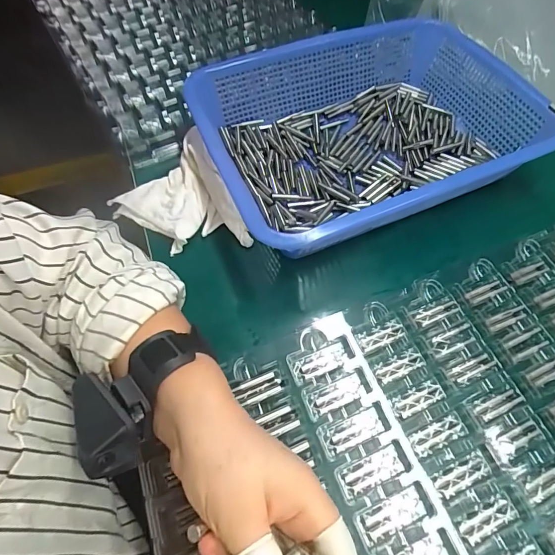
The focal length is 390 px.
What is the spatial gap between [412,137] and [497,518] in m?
0.396

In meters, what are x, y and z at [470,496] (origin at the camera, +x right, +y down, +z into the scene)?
(0.144, 0.161, 0.289)

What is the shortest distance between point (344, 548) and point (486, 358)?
0.211 meters

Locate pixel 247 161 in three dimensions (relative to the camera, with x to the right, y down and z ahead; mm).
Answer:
(-35, -141, 457)

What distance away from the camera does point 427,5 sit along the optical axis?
485 millimetres

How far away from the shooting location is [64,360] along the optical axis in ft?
1.132

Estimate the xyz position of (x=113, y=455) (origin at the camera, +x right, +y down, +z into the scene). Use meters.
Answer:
(-0.092, 0.099, 0.238)

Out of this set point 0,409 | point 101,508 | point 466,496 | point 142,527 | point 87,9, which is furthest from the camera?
point 87,9

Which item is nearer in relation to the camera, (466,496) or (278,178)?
(466,496)

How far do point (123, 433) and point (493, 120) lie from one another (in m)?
0.504

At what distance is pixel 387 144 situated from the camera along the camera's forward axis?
46.9cm

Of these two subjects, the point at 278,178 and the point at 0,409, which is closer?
the point at 0,409

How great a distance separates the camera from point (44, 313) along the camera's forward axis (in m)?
0.311

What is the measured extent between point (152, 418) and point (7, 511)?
9.2 cm

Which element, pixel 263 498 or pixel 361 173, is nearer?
pixel 263 498

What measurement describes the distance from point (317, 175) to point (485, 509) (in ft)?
1.160

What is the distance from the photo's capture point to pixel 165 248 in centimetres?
41.9

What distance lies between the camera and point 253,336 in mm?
364

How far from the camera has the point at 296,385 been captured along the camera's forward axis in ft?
1.104

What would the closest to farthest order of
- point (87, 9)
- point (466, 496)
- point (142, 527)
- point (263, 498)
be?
point (263, 498)
point (466, 496)
point (142, 527)
point (87, 9)

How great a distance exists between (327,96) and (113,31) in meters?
0.359

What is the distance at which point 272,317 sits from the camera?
14.97 inches

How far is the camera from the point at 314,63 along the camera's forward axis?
1.539 feet
